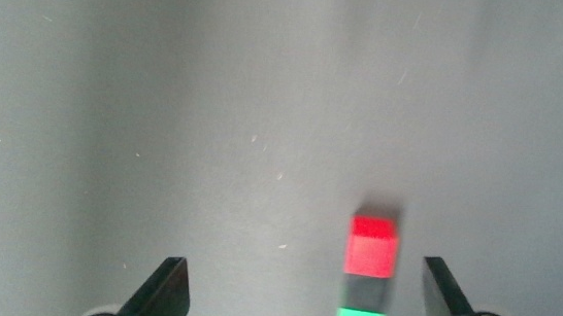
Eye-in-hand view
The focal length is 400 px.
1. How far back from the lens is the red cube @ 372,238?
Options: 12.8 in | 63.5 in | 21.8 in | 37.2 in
12.8 in
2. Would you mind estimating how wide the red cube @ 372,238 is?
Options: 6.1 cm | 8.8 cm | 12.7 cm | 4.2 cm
4.2 cm
